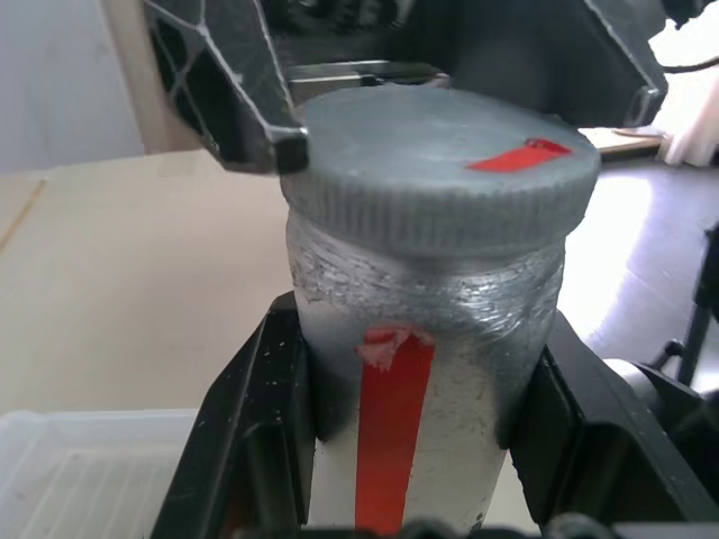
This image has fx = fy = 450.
the jar at (x=420, y=371) compared to the box at (x=102, y=472), nearer	the jar
Euclidean the jar at (x=420, y=371)–the point at (x=507, y=354)	1.3 cm
the point at (x=571, y=501) observed depth	6.5 cm
depth of the point at (x=507, y=354)	6.1 cm
the point at (x=275, y=338) distance from viewpoint	7.1 cm
the point at (x=556, y=503) depth from viewpoint	6.6 cm
the box at (x=102, y=472) distance from the point at (x=571, y=501)	24.0 cm
the point at (x=392, y=368) range from camera	6.0 cm
